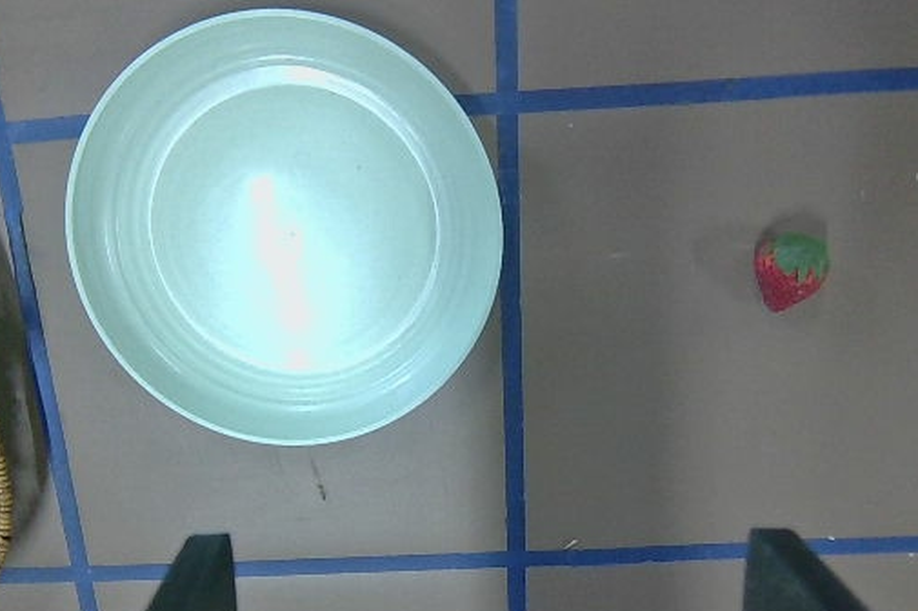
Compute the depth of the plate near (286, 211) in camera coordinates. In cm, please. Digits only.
39.4
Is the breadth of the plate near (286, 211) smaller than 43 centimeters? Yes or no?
Yes
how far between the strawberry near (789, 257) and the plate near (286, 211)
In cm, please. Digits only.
22.9
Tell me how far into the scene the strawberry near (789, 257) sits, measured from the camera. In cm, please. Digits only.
38.0
